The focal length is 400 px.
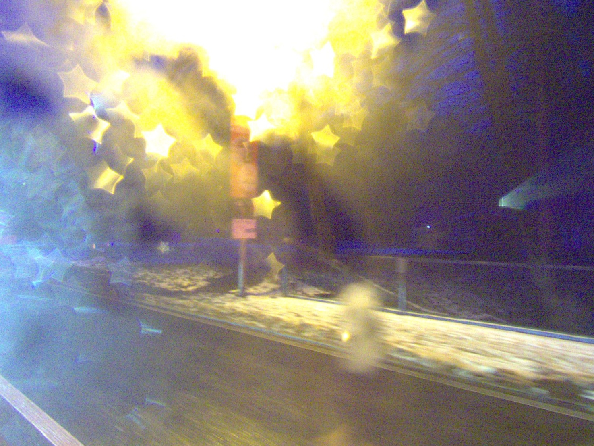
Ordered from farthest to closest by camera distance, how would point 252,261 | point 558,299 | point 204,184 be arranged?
1. point 204,184
2. point 252,261
3. point 558,299

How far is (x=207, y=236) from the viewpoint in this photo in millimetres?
73745

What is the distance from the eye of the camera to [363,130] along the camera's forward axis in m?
17.1

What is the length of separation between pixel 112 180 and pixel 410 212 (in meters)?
49.6

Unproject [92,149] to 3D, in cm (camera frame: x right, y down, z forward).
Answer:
(-3636, -1267, 7081)

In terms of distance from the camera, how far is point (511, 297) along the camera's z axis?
13.2 m

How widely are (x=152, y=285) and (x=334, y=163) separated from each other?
9.74 meters

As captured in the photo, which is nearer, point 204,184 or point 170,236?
point 170,236

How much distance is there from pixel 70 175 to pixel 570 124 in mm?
68117

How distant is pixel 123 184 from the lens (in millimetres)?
75223

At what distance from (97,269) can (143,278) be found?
2813 mm

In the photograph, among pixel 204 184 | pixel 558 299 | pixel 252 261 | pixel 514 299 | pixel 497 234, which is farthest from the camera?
pixel 204 184

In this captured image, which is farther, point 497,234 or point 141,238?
point 141,238

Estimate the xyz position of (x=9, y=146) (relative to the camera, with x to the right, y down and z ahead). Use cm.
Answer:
(-2667, -687, 3682)

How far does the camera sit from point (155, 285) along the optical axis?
1045 cm

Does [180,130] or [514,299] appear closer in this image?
[514,299]

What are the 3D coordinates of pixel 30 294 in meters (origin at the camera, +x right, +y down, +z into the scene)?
(-6.23, 1.62, 9.34)

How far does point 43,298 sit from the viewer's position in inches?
355

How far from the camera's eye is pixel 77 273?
1338 cm

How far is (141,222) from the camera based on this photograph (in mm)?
42718

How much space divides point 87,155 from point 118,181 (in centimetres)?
904

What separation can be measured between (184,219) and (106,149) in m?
33.6

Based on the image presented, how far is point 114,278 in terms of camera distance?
11.8 m
